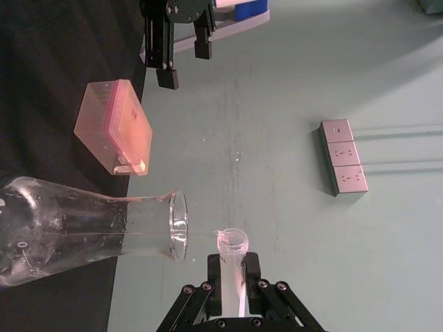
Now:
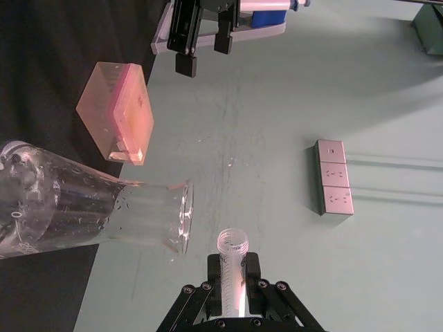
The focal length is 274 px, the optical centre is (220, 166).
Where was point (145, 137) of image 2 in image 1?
[145, 148]
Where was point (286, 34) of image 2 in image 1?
[274, 21]
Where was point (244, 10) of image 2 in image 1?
[225, 6]
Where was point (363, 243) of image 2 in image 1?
[382, 218]
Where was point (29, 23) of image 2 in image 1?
[15, 60]
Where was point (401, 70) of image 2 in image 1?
[399, 36]
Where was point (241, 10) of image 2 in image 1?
[222, 7]
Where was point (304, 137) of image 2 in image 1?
[309, 120]
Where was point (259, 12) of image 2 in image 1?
[240, 5]
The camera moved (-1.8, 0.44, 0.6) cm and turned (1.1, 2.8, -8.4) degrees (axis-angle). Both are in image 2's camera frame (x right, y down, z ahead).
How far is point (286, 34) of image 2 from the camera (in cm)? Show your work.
In image 1: (274, 21)
Lens distortion: small
With the camera's turn undone = (274, 21) rotated by (-1.1, -2.8, 8.4) degrees = (280, 37)
Shift in x = 280 − 286 = -6 px, too small to triangulate
Depth by eye ≈ 117.9 cm
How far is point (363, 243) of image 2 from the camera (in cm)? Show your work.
In image 1: (382, 218)
Lens distortion: small
With the camera's turn undone = (382, 218) rotated by (-1.1, -2.8, 8.4) degrees = (356, 244)
Shift in x = 356 − 363 = -7 px, too small to triangulate
Depth by eye ≈ 76.9 cm
